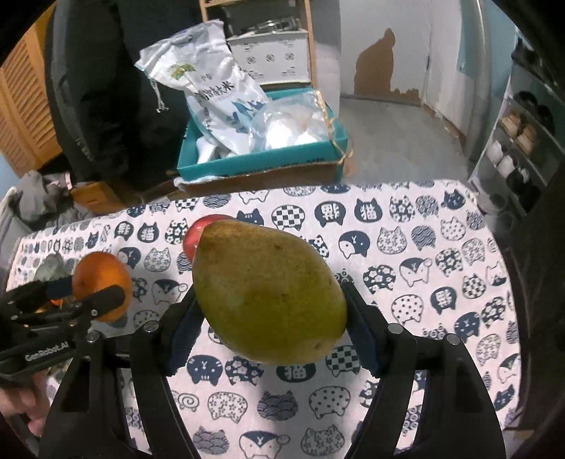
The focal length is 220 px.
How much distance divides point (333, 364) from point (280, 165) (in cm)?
35.1

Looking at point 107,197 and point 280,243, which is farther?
point 107,197

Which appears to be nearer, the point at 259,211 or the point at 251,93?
the point at 259,211

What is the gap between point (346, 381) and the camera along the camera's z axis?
0.555 feet

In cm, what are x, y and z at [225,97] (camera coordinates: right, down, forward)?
(-10.4, -28.8, 40.9)

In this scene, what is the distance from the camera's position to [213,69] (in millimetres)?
390

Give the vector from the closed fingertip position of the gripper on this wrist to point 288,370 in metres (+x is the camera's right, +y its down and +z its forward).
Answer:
(0.014, 0.106, 0.056)

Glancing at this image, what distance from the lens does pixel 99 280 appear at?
0.433 feet

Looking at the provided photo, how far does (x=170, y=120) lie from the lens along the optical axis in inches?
18.26

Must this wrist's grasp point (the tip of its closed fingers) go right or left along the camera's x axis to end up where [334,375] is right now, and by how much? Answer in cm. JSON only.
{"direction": "right", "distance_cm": 6.0}

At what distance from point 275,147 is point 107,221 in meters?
0.345

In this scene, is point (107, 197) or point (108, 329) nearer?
point (108, 329)

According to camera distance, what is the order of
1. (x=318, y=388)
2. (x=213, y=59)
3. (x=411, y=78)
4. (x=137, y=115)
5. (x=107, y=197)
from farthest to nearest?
1. (x=411, y=78)
2. (x=107, y=197)
3. (x=137, y=115)
4. (x=213, y=59)
5. (x=318, y=388)

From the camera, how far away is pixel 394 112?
3.770 ft

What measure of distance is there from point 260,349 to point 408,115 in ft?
5.333

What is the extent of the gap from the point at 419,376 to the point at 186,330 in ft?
0.763

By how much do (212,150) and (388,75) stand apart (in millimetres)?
1420

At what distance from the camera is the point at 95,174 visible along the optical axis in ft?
1.716

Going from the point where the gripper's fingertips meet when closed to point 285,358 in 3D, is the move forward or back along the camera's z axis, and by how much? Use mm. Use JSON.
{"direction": "back", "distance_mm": 46}

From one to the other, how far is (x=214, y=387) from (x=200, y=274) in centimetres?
17.3

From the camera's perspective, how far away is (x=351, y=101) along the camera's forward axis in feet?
4.122

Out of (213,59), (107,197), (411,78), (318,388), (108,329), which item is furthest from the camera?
(411,78)

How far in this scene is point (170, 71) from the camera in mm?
313

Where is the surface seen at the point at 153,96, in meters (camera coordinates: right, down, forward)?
(-0.314, -0.346, 0.429)

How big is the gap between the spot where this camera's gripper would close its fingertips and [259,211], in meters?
0.158

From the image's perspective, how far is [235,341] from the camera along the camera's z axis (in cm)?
8.3

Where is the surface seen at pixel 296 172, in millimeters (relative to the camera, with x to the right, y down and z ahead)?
(47, -115, 435)
